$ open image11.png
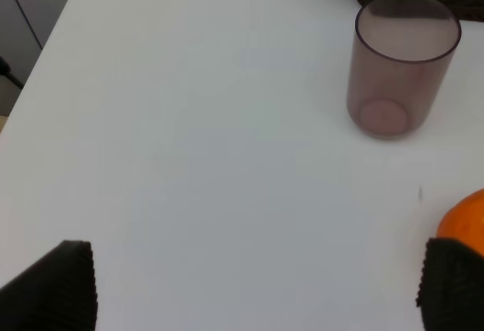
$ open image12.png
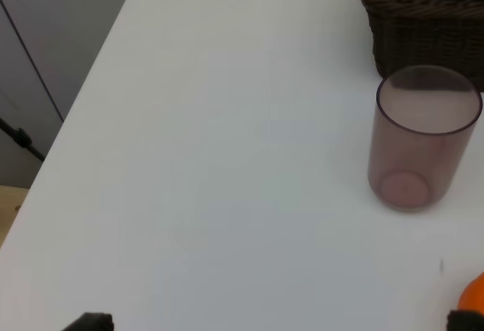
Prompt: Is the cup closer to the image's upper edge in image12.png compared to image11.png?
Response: No.

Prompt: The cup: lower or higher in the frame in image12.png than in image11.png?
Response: Lower.

